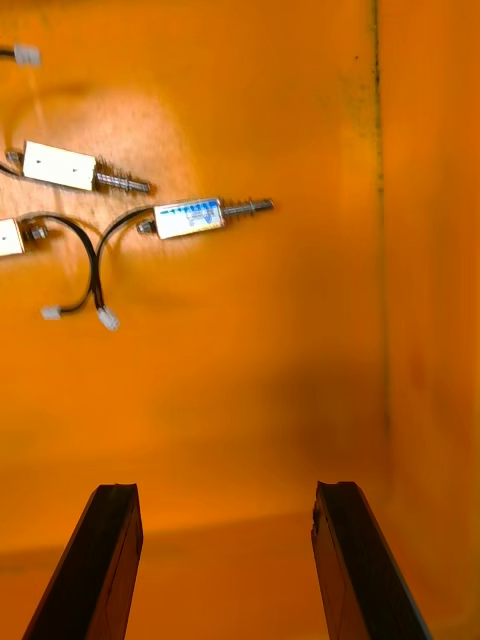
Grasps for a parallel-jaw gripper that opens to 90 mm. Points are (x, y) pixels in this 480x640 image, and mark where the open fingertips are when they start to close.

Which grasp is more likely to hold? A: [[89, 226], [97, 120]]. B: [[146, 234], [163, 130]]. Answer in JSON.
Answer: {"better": "A", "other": "slips"}

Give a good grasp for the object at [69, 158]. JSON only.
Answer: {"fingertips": [[86, 216], [99, 133]]}

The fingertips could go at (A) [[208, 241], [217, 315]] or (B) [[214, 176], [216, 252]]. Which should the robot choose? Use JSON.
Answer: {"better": "B", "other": "misses"}

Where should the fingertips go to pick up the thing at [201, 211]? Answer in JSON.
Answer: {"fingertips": [[182, 177], [197, 256]]}

